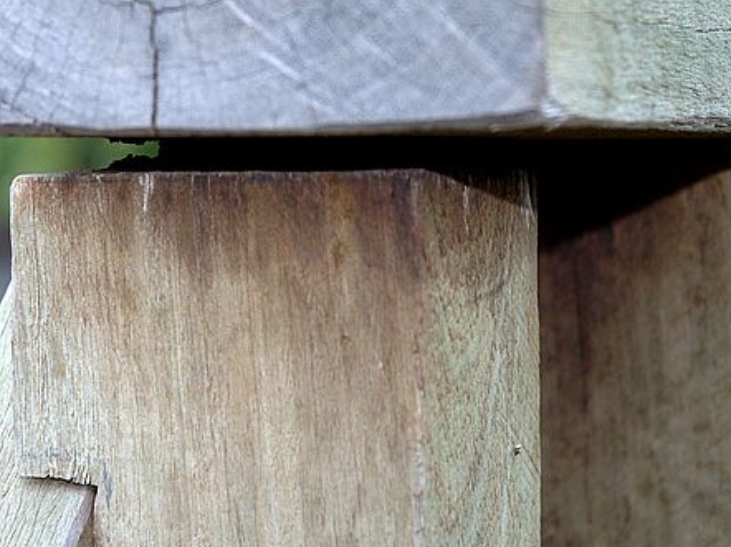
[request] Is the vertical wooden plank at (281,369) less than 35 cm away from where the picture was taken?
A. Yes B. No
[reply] B. No
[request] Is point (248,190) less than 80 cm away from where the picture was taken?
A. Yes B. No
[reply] A. Yes
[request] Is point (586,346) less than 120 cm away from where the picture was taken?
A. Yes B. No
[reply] A. Yes
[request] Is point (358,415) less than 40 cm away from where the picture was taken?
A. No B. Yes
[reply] A. No
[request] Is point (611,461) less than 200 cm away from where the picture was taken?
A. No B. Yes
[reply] B. Yes
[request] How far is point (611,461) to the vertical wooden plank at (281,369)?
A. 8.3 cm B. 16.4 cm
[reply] B. 16.4 cm
